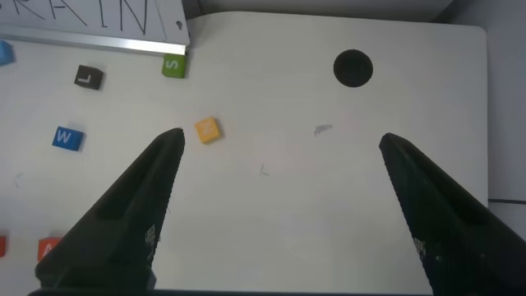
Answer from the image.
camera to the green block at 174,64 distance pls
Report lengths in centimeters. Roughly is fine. Estimated at 39 centimeters.
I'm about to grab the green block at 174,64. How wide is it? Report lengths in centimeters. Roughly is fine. Looks like 3 centimeters.
